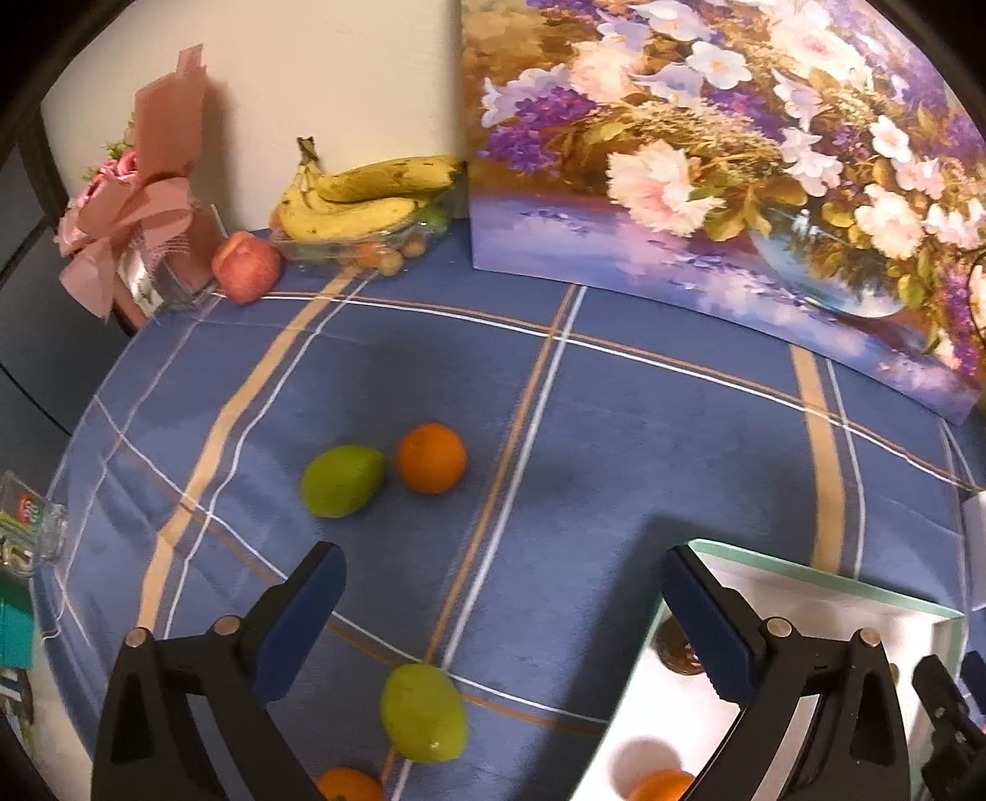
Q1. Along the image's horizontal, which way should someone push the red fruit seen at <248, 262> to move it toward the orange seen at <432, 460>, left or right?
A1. right

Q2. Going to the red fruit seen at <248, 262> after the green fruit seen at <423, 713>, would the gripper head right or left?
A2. left

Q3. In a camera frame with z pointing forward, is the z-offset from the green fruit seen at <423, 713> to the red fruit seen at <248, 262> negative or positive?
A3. positive

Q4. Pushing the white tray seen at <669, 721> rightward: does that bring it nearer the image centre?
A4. no

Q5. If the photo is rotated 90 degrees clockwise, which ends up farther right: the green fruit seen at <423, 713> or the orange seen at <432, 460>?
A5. the orange

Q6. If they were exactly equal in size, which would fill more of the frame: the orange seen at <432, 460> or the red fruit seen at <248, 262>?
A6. the orange

